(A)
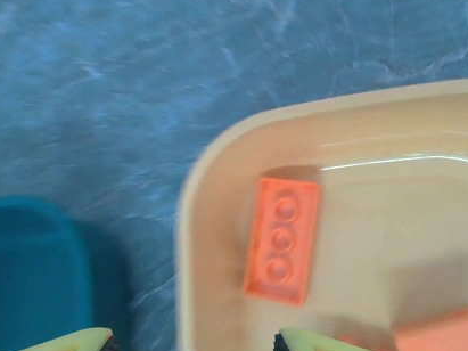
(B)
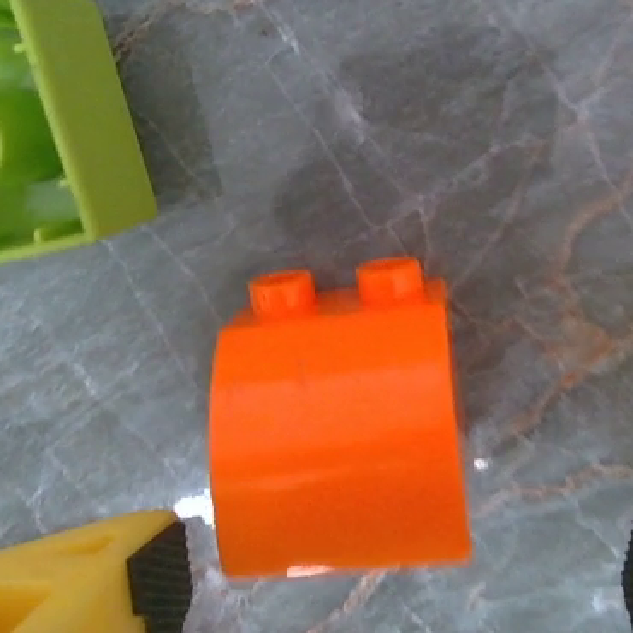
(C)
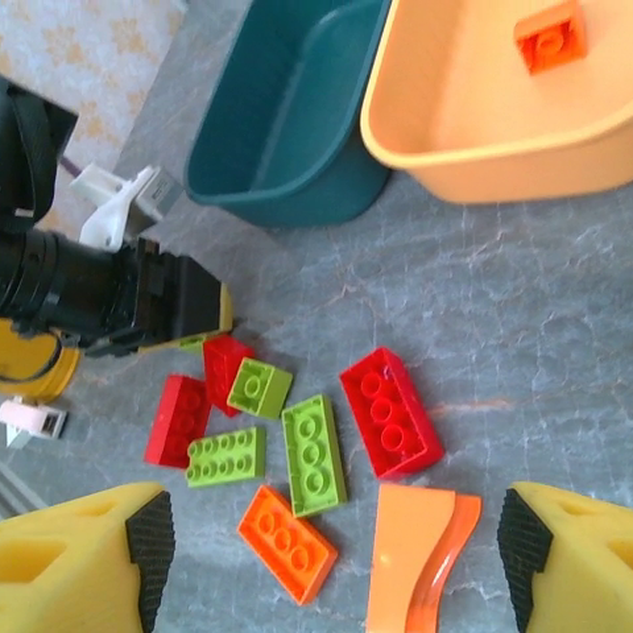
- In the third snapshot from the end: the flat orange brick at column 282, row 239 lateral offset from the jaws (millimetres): 47 right
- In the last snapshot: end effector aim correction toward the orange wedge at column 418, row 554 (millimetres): 36 right / 118 down
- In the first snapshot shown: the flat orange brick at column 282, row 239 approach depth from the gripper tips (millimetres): 129
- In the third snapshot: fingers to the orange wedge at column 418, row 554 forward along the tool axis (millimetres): 84
